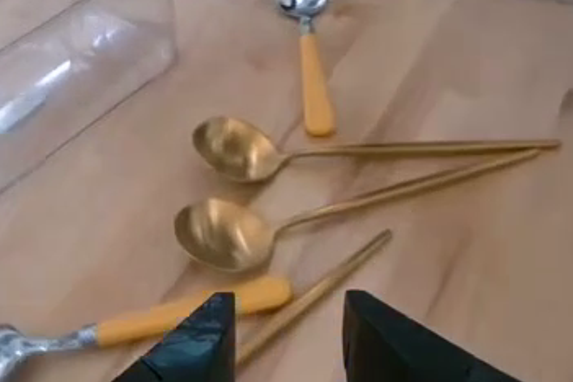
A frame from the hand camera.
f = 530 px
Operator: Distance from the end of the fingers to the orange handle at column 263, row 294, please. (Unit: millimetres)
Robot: 147 millimeters
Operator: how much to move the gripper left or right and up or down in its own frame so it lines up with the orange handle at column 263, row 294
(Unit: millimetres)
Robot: right by 4 millimeters; down by 64 millimeters
